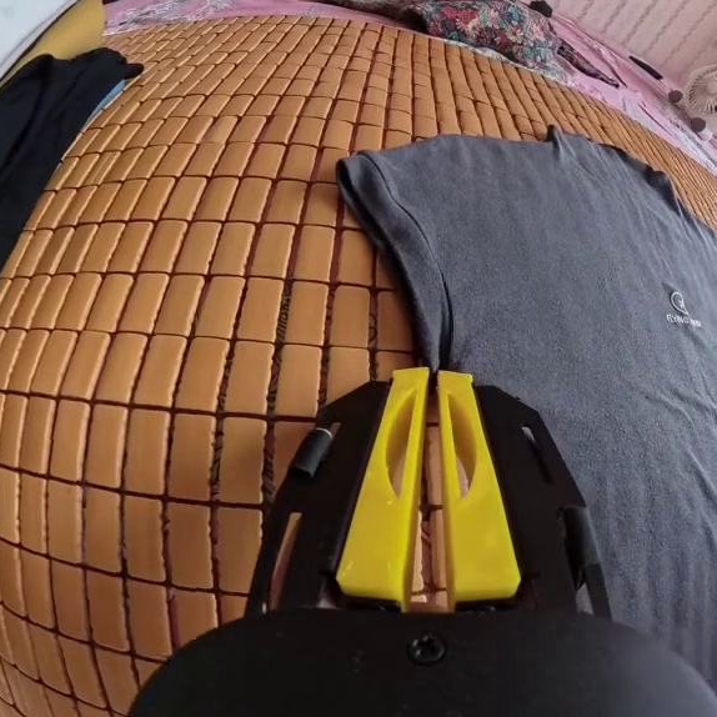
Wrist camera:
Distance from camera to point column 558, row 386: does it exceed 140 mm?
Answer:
yes
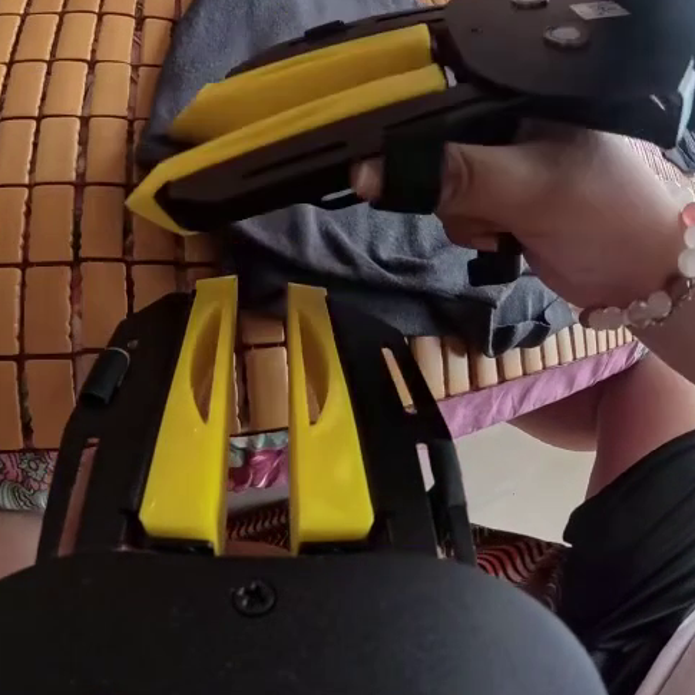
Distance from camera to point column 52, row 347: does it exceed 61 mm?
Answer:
yes
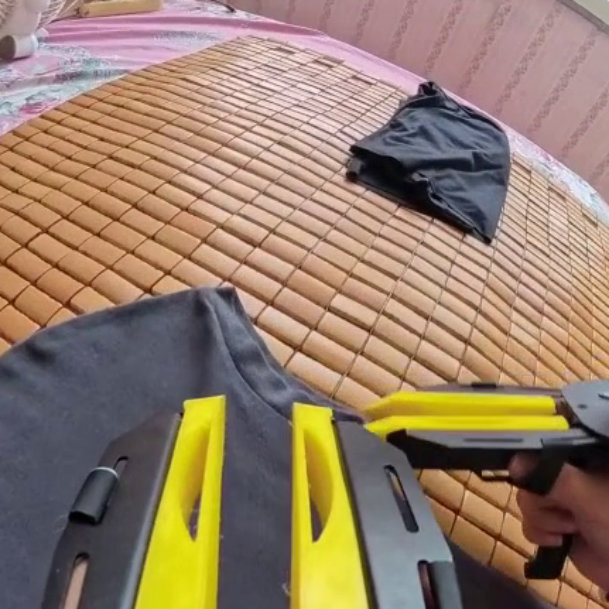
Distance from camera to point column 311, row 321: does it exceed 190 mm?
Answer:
yes
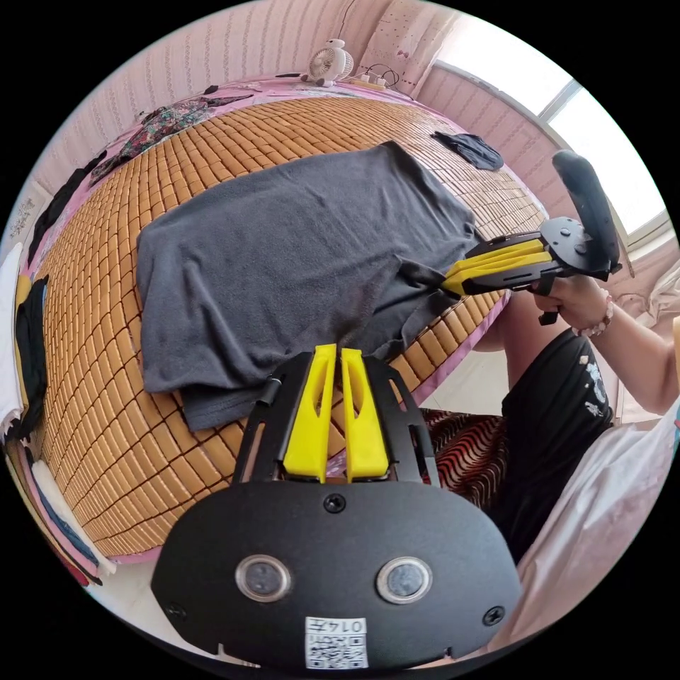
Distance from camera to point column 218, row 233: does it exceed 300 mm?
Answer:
no
